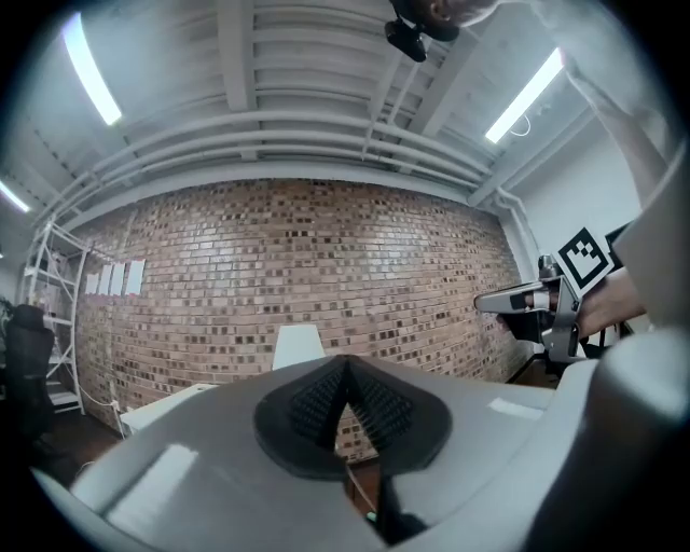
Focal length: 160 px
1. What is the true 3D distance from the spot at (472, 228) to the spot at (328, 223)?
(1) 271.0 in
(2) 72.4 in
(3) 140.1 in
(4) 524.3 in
2
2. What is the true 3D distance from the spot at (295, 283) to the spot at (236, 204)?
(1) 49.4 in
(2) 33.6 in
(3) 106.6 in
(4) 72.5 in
2
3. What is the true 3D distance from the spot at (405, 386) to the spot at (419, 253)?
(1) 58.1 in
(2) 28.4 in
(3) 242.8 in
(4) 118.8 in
1
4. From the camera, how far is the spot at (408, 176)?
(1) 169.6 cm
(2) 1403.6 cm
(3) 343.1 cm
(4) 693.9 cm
1
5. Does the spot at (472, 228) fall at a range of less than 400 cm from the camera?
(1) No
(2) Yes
2
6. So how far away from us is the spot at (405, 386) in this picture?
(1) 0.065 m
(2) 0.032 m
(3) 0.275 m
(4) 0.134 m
1
